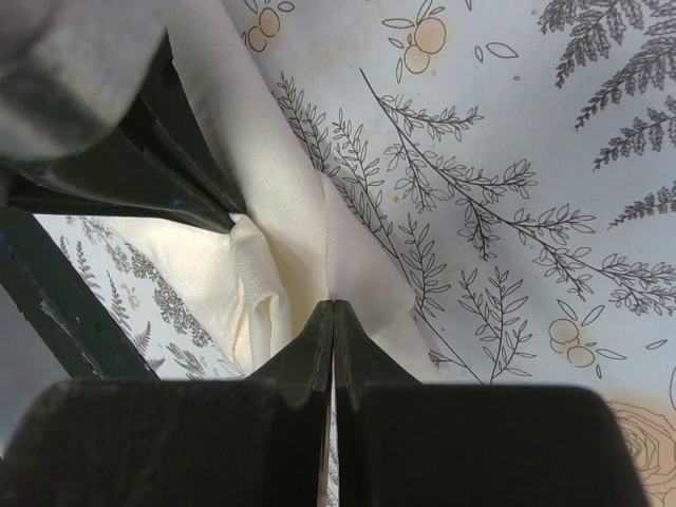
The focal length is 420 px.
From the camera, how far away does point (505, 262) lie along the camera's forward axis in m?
0.140

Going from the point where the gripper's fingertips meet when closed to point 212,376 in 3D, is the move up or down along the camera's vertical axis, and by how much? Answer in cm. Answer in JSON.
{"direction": "down", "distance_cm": 5.4}

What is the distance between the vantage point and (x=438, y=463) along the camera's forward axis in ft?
0.097

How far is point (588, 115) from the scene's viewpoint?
0.114 m

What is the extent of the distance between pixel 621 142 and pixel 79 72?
5.05 inches

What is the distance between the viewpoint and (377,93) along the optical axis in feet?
0.459

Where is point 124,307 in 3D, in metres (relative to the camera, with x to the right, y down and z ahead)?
(-0.143, 0.033, 0.276)

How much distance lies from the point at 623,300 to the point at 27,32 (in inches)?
6.16

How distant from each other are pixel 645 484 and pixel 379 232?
5.10 inches

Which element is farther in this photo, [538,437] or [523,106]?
[523,106]

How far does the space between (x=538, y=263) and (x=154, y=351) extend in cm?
24.4

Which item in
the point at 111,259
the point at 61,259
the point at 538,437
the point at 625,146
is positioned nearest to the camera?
the point at 538,437

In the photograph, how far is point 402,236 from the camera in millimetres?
155

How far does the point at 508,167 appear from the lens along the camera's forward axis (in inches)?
5.07

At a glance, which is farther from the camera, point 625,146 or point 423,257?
point 423,257

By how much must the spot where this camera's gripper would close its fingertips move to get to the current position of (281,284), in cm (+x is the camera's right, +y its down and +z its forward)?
(-2.1, -0.9, 1.5)

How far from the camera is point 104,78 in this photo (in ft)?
0.243

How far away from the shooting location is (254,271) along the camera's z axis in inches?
6.48

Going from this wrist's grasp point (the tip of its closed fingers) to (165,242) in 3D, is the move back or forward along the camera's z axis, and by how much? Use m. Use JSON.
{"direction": "forward", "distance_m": 0.045}

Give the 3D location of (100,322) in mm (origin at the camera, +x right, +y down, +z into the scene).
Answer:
(-174, 47, 302)

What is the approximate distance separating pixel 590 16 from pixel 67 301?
358mm

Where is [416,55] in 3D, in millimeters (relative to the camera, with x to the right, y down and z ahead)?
(25, -64, 129)

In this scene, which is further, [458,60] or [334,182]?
[334,182]

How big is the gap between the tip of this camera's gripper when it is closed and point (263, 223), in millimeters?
45

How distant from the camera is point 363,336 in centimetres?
10.7

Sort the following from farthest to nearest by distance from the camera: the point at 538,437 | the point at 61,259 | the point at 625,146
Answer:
1. the point at 61,259
2. the point at 625,146
3. the point at 538,437
